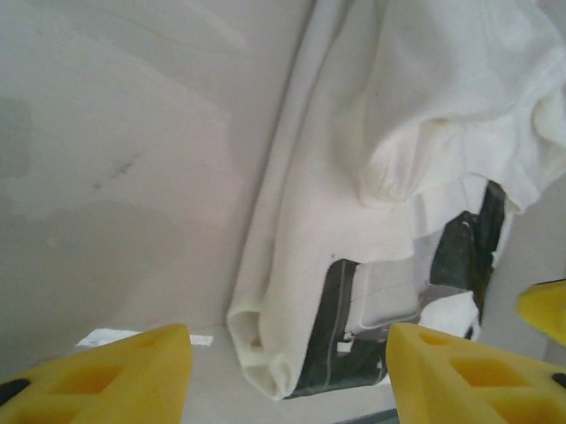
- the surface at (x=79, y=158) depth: 86 mm.
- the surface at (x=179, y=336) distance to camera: 87 mm.
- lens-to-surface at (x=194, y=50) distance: 101 mm.
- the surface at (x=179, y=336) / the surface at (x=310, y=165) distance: 72 mm.
